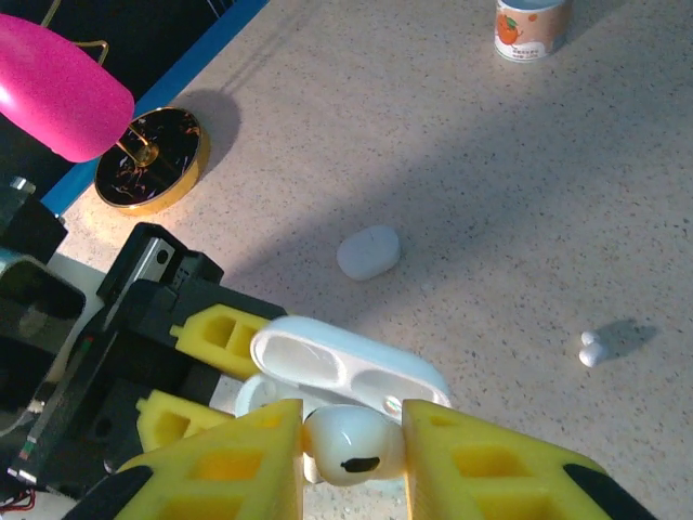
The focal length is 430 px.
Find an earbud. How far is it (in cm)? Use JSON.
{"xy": [354, 444], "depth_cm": 8.1}
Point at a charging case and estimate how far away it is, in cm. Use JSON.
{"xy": [314, 362], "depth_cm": 12.4}
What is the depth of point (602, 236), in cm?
36.0
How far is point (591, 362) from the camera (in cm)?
31.4
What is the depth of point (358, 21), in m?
0.559
